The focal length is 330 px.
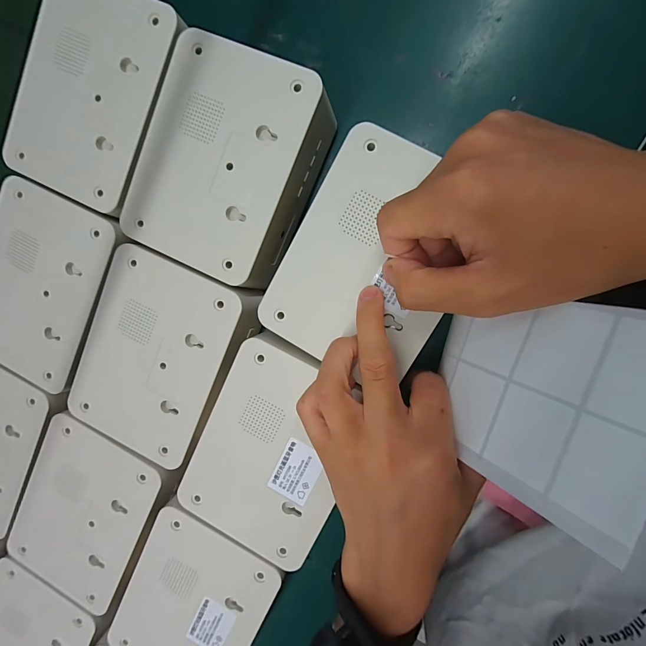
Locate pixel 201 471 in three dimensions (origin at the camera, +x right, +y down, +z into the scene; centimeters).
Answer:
(-8.7, 10.7, 23.6)

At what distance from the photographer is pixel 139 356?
235 millimetres

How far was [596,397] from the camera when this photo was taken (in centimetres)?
13.8

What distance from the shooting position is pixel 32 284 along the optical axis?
0.802 ft

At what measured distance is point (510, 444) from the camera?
16.2 cm

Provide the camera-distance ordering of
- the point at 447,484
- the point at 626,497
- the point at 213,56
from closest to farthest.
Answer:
the point at 626,497, the point at 447,484, the point at 213,56

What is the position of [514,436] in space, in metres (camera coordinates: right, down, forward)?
(0.093, 0.055, 0.161)

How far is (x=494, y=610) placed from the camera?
0.272 m

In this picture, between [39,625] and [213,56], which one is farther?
[39,625]

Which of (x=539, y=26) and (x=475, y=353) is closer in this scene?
(x=475, y=353)

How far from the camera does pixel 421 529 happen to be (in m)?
0.173

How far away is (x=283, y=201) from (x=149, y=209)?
0.094m

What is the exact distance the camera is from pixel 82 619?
0.855ft

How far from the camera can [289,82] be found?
20.2cm

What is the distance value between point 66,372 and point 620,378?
330 millimetres

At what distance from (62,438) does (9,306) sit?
108 mm

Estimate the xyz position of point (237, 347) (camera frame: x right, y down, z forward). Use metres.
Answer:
(-0.057, 0.017, 0.223)

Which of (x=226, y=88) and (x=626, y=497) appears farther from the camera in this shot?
(x=226, y=88)

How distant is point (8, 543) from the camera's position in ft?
0.876

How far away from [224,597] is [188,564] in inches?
1.39

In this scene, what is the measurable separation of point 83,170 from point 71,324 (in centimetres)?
11.0

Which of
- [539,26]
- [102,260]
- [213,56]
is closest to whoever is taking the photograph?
[213,56]

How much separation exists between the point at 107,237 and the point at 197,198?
0.072 meters
